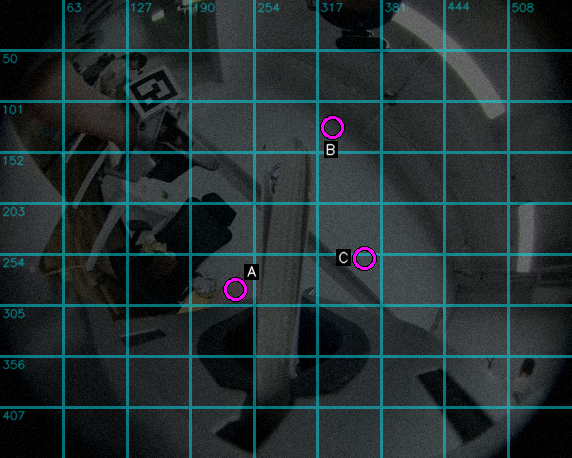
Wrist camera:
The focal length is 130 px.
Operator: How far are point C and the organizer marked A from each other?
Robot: About 1.36 m, straight-line.
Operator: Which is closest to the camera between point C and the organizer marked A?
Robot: The organizer marked A, I think.
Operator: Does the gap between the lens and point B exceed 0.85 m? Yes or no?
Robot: yes
